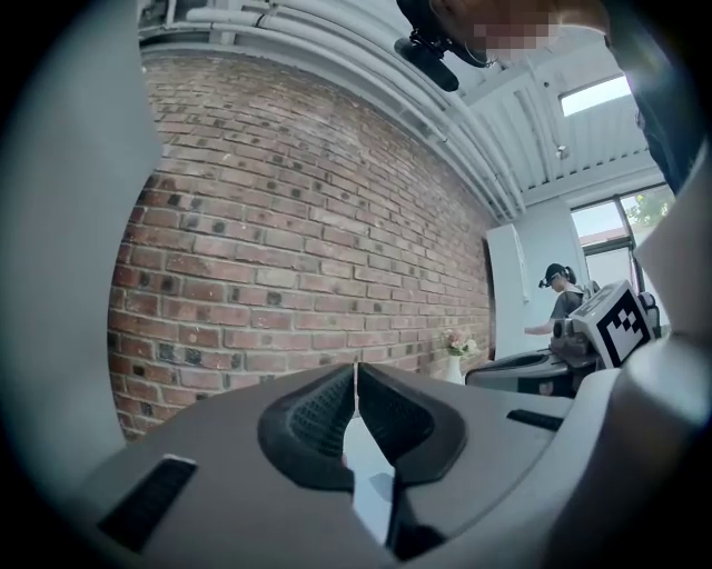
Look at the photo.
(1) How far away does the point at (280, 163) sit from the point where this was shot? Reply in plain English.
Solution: The camera depth at the point at (280, 163) is 50.5cm.
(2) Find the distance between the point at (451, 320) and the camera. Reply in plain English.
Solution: The depth of the point at (451, 320) is 94.6cm.
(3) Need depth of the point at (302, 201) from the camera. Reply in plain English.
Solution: The camera depth at the point at (302, 201) is 53.7cm.
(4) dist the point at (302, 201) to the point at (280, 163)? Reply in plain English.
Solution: Taking depth into account, the point at (302, 201) and the point at (280, 163) are 17.4cm apart.
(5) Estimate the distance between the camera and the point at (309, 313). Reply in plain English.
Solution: Seen from the camera, the point at (309, 313) lies at a depth of 50.6cm.
